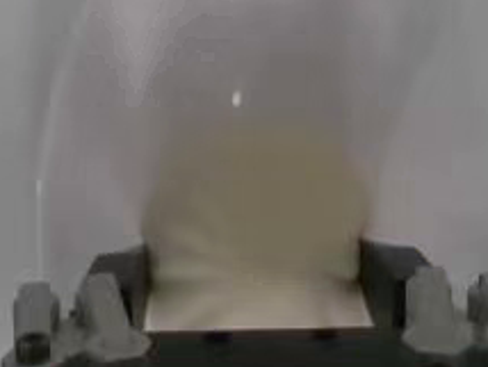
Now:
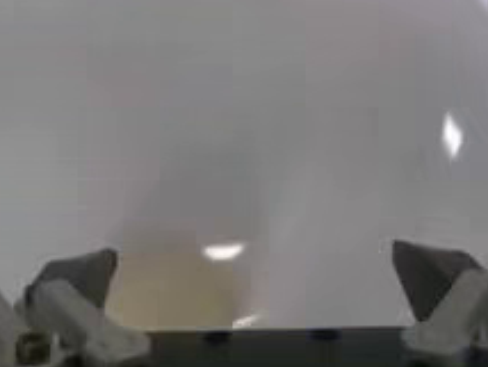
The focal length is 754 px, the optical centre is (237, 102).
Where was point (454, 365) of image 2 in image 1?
on the gripper
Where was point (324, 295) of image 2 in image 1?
out of view
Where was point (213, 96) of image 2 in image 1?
out of view
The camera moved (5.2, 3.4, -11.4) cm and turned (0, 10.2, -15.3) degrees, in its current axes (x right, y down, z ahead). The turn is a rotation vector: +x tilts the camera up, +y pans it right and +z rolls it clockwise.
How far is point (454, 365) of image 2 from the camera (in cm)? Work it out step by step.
In image 1: it moves with the camera, so can't triangulate
Estimated depth ~ 15.2 cm
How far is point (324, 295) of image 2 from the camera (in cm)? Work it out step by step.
In image 1: out of view, so can't triangulate
Estimated depth ~ 40.4 cm
